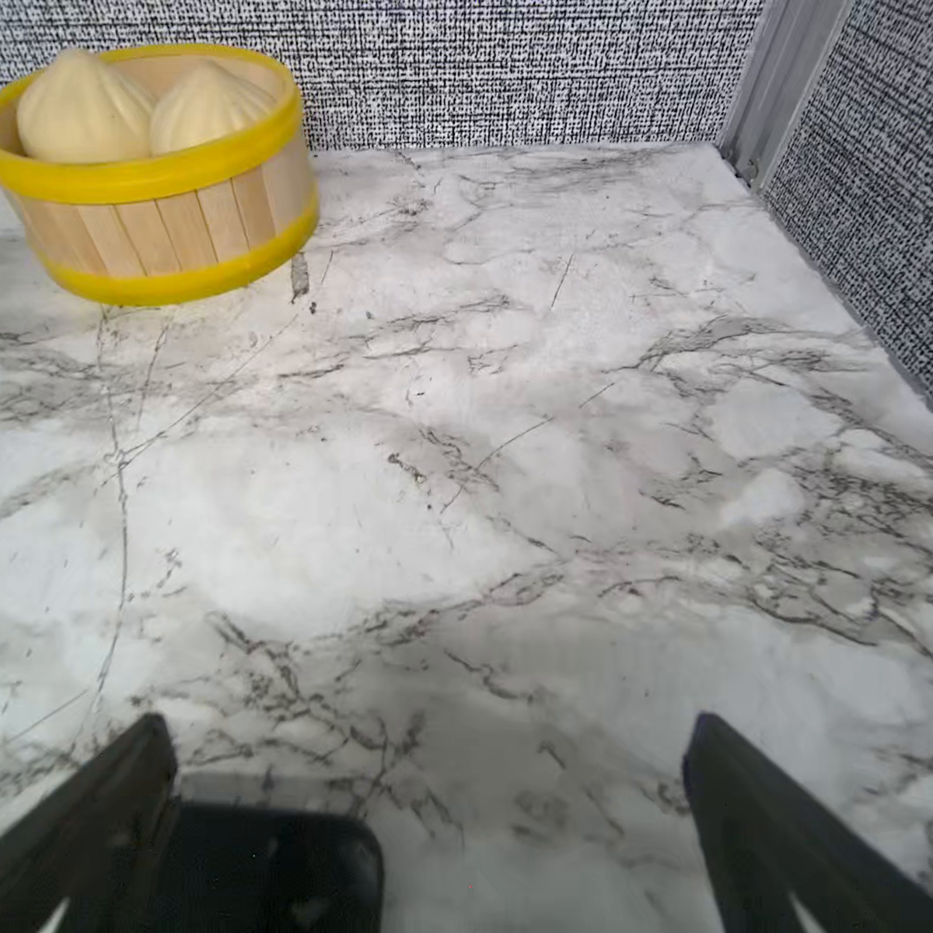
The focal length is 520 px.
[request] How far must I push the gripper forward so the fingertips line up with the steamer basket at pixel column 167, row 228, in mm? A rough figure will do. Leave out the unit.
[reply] 208
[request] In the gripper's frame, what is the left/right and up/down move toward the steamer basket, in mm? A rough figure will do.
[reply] left: 132; up: 65
